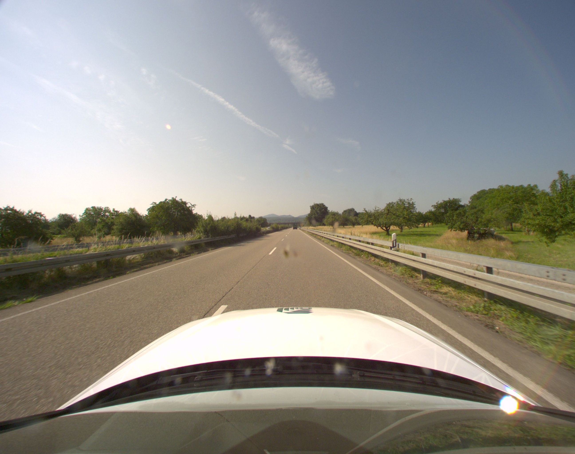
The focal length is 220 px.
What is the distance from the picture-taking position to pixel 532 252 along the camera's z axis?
57.1 feet

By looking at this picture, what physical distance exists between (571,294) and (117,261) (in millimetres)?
11952

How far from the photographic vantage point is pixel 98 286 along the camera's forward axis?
5800 millimetres

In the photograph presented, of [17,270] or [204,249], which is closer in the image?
[17,270]

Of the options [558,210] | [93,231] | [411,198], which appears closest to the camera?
[558,210]

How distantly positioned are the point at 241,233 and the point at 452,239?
2390cm

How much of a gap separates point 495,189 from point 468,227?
34.5 m

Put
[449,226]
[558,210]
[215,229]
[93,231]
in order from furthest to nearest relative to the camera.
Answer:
[93,231] > [449,226] > [215,229] > [558,210]

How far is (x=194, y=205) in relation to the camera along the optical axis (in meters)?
54.3

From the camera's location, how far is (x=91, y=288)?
18.5 feet

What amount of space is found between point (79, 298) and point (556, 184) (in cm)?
2076

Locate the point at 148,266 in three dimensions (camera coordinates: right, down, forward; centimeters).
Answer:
(-614, 173, 920)

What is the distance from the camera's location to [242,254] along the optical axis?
11872 millimetres

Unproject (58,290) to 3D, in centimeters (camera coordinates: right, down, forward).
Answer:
(-621, 170, 574)

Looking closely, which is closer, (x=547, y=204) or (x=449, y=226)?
(x=547, y=204)

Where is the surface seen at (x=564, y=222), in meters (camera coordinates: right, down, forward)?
(14.77, -0.17, 11.62)

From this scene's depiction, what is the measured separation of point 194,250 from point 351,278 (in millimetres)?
12358

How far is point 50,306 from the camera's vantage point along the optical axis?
4319 mm

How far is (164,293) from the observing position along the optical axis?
511 centimetres

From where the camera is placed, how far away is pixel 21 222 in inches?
1349

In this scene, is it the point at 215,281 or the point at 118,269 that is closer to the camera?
the point at 215,281

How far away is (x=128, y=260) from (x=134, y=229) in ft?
146

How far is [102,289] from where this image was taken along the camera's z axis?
5.46 metres
